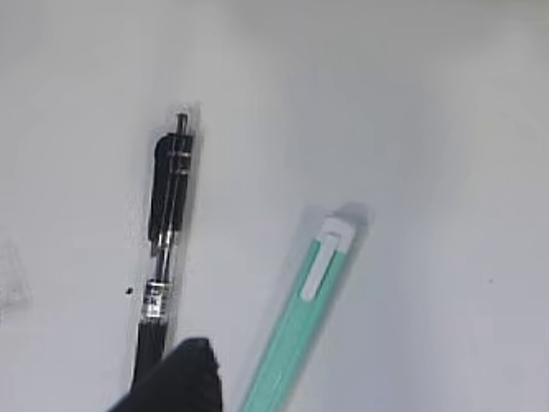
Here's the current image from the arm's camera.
* **lateral correction for the black pen at 175,148:** Left.
* **the black pen at 175,148 approach depth from the fingertips:** 22.8 cm.
